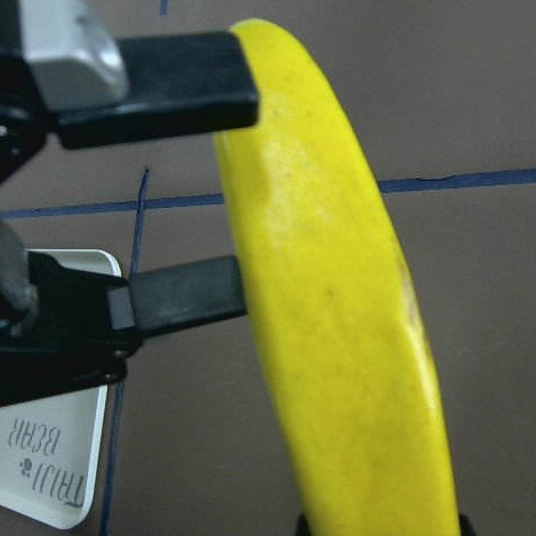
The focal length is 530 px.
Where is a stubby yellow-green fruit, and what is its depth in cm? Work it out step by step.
Position in the image: (329, 296)
Endpoints: (247, 305), (405, 263)
Size in the image = sqrt((405 - 247)^2 + (305 - 263)^2) = 163 px
Actual size: about 3.9 cm
Distance from the camera = focal length * actual size / size in the image = 530 * 3.9 / 163 = 12.7 cm
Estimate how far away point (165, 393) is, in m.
0.479
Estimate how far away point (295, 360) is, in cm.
11.8
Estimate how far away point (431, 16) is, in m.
0.413
